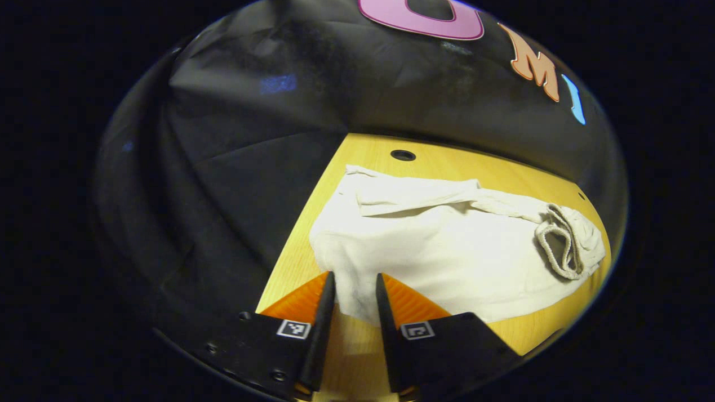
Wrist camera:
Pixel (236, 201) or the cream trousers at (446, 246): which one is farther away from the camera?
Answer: Pixel (236, 201).
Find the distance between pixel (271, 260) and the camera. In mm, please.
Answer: 511 millimeters.
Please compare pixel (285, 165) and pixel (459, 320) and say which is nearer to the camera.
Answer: Pixel (459, 320).
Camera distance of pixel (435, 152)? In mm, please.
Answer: 391 millimeters.
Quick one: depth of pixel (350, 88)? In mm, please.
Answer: 345 millimeters.
